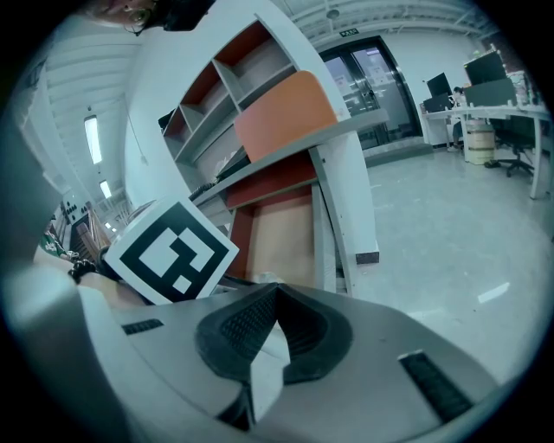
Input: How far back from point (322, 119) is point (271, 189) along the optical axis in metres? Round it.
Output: around 0.09 m
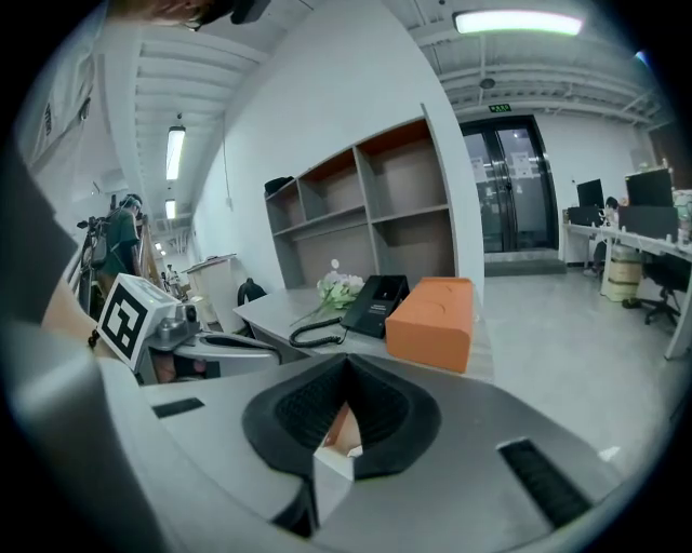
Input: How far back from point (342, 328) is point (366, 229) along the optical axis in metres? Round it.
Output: around 0.27 m
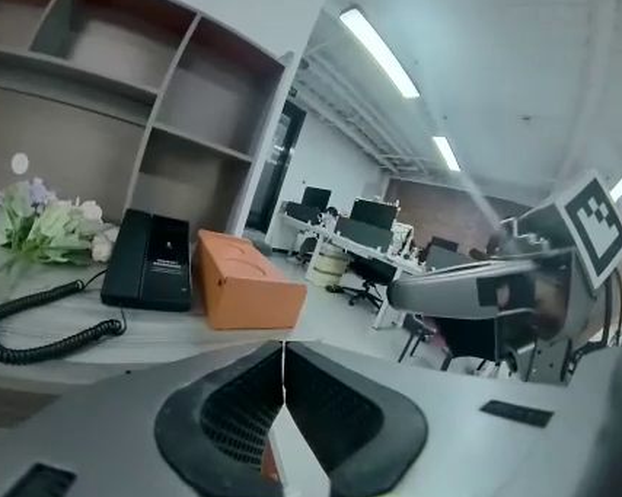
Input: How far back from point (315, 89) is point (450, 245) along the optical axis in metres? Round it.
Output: around 1.00 m
